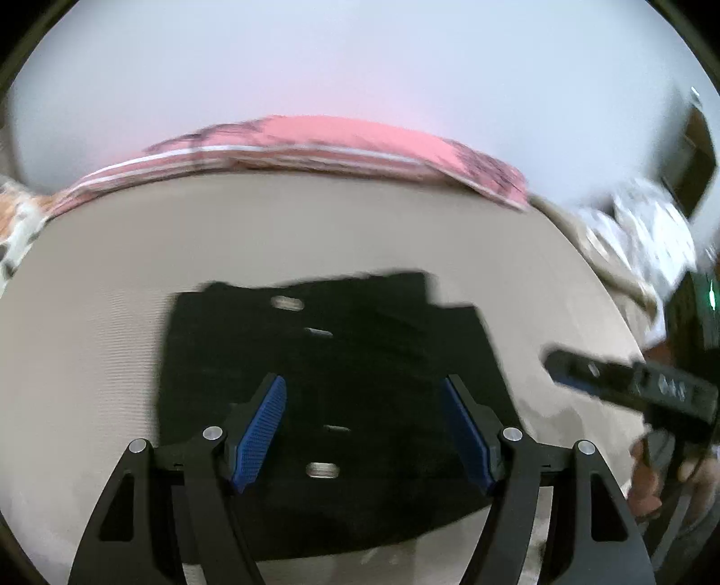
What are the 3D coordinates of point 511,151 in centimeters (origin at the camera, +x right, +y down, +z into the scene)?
(41.6, -42.4, 60.5)

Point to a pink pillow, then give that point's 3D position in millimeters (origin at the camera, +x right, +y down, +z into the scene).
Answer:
(315, 144), at (-71, -248, 376)

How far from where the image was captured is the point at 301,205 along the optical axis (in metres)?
0.366

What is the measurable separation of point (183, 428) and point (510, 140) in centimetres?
86.0

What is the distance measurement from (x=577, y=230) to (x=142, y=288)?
0.881m

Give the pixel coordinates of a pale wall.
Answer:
[360,59]

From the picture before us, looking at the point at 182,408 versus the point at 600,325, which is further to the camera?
the point at 600,325

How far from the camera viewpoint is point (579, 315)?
352 mm

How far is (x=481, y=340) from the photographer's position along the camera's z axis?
277mm

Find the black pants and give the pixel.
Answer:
(333,396)

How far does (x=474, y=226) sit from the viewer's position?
16.93 inches

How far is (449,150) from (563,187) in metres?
0.600

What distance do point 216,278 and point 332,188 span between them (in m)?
0.237

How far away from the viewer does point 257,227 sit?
32.2cm

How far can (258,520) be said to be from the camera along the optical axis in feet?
0.405

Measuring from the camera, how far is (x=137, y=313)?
0.716ft

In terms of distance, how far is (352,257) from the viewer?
0.322m

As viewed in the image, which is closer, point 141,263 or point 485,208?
point 141,263

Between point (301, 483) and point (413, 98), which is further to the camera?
point (413, 98)

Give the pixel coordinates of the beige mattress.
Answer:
(113, 270)

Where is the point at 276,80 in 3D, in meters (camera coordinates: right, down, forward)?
(-0.175, -0.460, 0.411)
